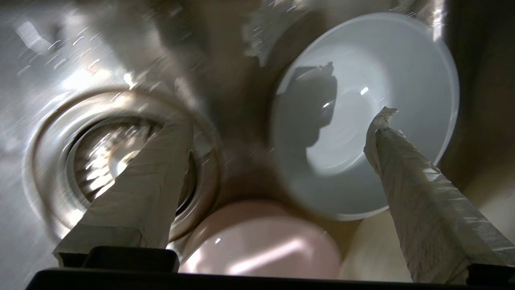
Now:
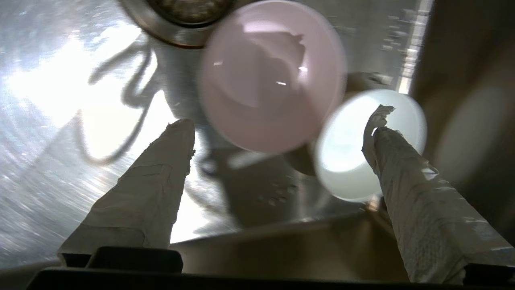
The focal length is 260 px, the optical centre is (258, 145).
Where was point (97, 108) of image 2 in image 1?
out of view
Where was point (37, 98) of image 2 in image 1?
out of view
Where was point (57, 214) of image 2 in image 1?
out of view
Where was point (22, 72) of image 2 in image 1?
out of view
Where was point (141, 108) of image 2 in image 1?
out of view
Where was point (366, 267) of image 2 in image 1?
out of view
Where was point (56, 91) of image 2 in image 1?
out of view
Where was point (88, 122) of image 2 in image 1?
out of view
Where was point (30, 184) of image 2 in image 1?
out of view
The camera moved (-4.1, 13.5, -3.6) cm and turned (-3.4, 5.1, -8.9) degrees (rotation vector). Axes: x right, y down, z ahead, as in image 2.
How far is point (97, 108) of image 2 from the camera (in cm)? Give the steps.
In image 1: out of view, so can't triangulate
Depth ≈ 22.1 cm
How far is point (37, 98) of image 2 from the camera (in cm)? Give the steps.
In image 1: out of view, so can't triangulate
Depth ≈ 20.5 cm
